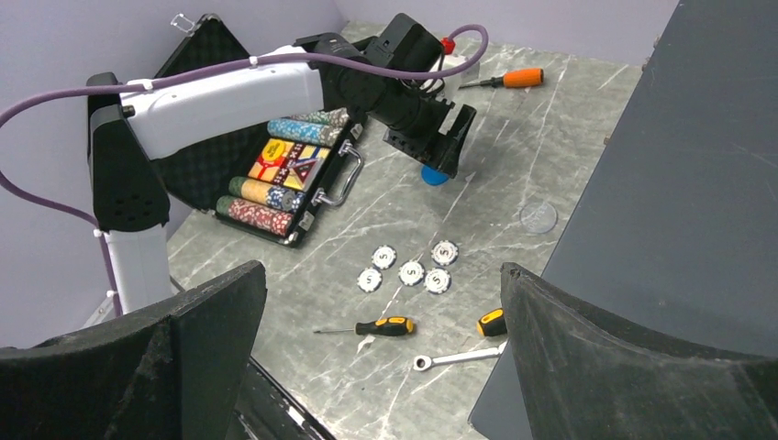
The wrench lies roughly 41.4 centimetres from the fingertips.
The Euclidean distance from the gripper fingertips to the black-and-yellow-handled screwdriver at (395, 325) is 40.8 centimetres.
